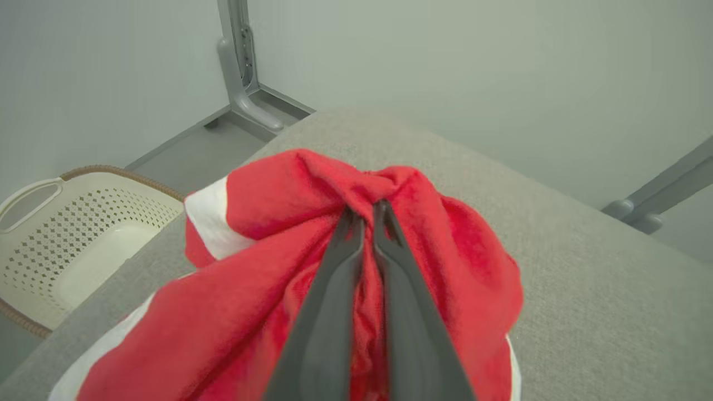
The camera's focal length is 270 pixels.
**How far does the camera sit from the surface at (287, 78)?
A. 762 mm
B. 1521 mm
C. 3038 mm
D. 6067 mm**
A.

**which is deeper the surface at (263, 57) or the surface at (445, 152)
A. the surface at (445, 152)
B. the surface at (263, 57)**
B.

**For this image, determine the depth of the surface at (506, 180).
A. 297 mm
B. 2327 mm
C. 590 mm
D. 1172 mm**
A.

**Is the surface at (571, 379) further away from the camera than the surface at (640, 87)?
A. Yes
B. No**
B.

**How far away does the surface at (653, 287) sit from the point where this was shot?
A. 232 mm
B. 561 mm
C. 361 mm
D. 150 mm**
A.

